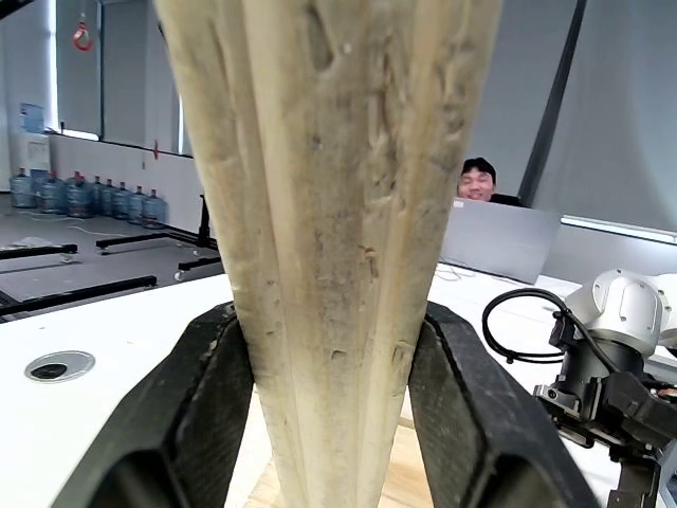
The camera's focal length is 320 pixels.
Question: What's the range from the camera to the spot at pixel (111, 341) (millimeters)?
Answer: Approx. 383 millimeters

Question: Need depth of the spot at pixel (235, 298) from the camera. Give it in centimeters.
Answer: Approx. 7.0 centimeters

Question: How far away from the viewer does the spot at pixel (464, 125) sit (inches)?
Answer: Approx. 2.0 inches

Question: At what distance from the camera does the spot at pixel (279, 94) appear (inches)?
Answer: Approx. 1.9 inches

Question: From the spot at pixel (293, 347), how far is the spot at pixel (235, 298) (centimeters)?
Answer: Approx. 1.7 centimeters

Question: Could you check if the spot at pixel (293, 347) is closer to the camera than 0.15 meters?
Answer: Yes

